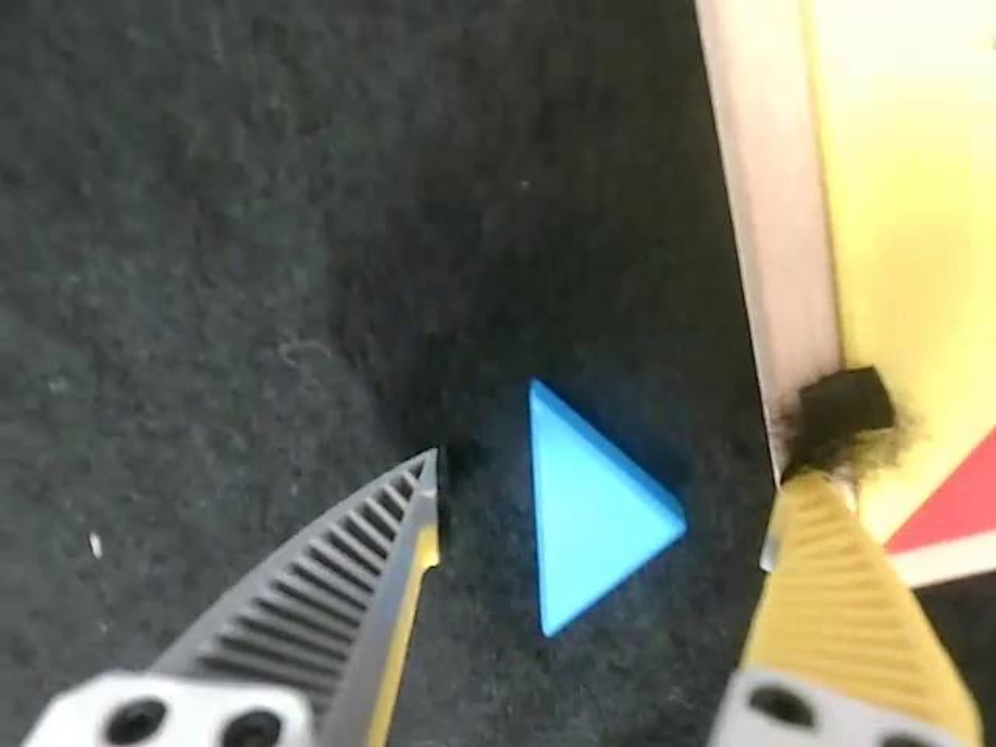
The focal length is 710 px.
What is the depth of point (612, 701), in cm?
14.4
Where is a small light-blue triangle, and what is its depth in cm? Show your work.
Position in the image: (595, 508)
Edge pixels: (534, 508), (678, 500)
Apparent size = √((678 − 534)² + (508 − 500)²) = 144 px
Physical size ≈ 2.5 cm
Distance from the camera = focal length × physical size / apparent size = 710 × 2.5 / 144 = 12.3 cm
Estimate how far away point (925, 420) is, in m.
0.12
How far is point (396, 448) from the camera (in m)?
0.12
